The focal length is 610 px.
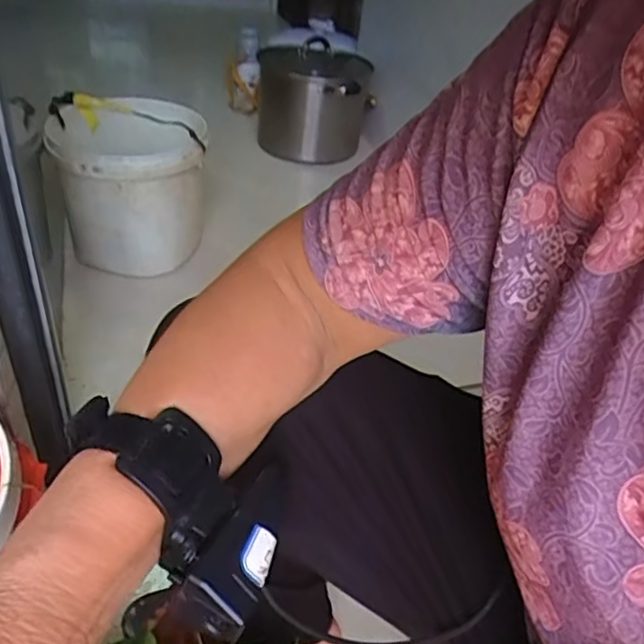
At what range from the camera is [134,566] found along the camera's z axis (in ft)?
0.748

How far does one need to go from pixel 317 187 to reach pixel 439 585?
134.7 centimetres

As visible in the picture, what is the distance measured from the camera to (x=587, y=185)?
7.97 inches

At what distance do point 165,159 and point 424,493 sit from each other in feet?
2.518

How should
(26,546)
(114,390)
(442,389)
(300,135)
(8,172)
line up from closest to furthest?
(26,546) < (442,389) < (8,172) < (114,390) < (300,135)

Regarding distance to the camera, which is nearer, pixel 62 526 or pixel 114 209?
pixel 62 526

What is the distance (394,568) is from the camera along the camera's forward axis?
37.9cm

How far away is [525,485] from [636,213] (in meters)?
0.118

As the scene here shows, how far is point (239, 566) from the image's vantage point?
9.79 inches

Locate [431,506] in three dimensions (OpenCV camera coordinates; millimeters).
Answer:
(76, 126, 417)

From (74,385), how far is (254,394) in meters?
0.676

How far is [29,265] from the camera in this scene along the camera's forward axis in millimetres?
654

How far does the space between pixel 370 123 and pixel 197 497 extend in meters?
1.562

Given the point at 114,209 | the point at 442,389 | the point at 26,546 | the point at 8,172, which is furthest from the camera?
the point at 114,209

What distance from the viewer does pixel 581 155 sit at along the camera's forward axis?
20.0 cm

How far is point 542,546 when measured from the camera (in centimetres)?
24.6

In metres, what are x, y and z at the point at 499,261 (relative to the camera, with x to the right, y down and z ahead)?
(0.067, -0.023, 0.229)

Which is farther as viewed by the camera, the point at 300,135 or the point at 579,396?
the point at 300,135

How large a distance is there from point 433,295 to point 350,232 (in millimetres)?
46

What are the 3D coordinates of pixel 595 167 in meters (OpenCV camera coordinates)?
(0.090, -0.050, 0.199)

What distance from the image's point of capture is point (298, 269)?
0.294m

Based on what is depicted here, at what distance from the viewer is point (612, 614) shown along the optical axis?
0.222 meters

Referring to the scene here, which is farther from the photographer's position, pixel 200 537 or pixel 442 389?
pixel 442 389
